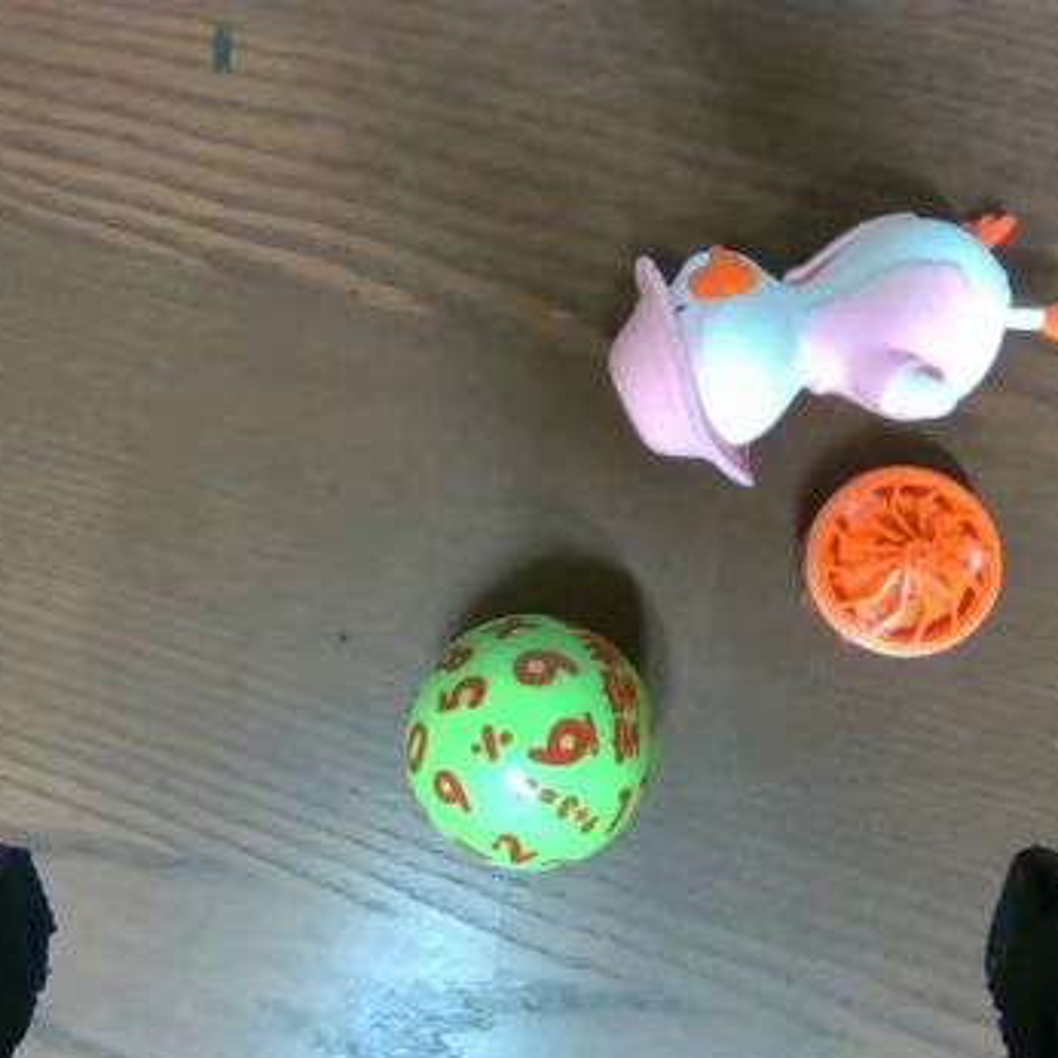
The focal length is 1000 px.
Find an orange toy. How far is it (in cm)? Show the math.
Location: (903, 545)
Endpoints: (805, 562), (1001, 562)
Apparent size = 1001 - 805 = 196 px
Actual size ≈ 5.2 cm
Depth = focal length * actual size / apparent size = 1000 * 5.2 / 196 = 26.5 cm
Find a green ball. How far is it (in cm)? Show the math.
Location: (530, 732)
Endpoints: (466, 848), (597, 638)
Apparent size = sqrt((597 - 466)^2 + (848 - 638)^2) = 248 px
Actual size ≈ 6.1 cm
Depth = focal length * actual size / apparent size = 1000 * 6.1 / 248 = 24.6 cm
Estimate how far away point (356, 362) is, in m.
0.314
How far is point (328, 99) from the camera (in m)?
0.321
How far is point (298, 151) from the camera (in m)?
0.320
